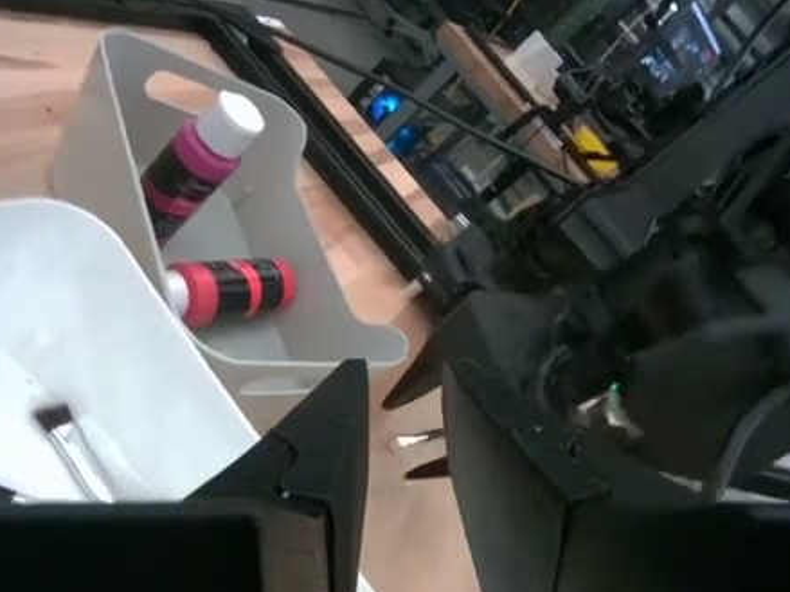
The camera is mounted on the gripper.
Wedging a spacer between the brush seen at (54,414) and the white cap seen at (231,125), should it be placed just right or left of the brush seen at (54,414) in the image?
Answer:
Right
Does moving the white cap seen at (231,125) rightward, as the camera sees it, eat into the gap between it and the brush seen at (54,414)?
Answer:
No
